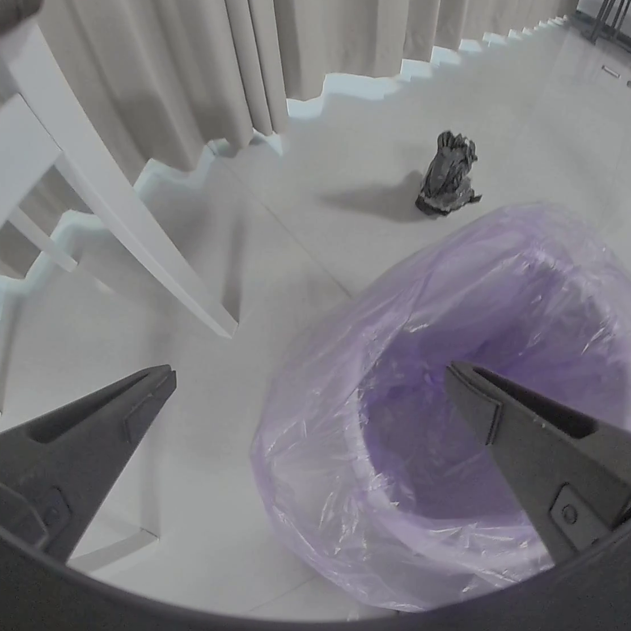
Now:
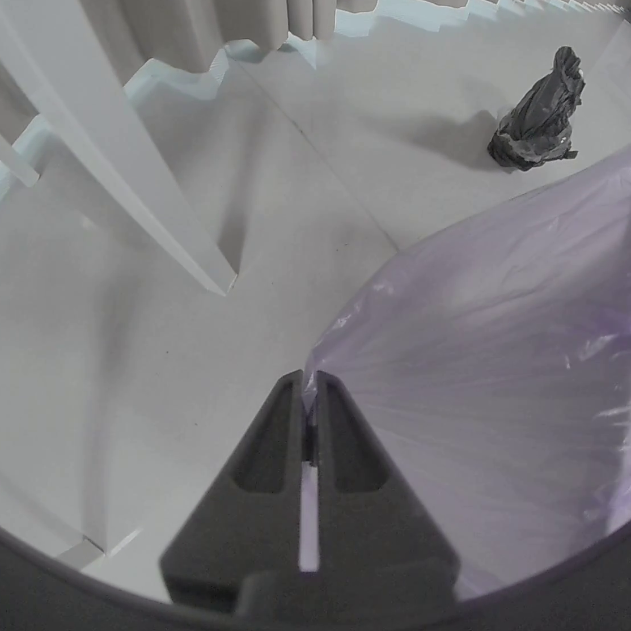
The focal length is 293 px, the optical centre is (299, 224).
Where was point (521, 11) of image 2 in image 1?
[457, 59]
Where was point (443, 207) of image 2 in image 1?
[380, 256]
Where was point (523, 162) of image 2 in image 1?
[441, 211]
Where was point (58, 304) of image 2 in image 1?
[109, 359]
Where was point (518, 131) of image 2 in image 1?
[428, 191]
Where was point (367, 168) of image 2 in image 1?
[321, 236]
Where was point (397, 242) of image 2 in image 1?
[346, 288]
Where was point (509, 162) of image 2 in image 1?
[432, 211]
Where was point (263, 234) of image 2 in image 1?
[252, 293]
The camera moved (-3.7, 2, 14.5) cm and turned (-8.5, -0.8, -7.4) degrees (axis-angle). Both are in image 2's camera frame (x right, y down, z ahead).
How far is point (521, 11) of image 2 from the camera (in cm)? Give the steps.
Same point in image 1: (457, 59)
Lens distortion: too large to triangulate
Estimated depth ~ 66.9 cm
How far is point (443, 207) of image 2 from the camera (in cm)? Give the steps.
Same point in image 1: (380, 256)
Lens distortion: too large to triangulate
Estimated depth ~ 33.3 cm
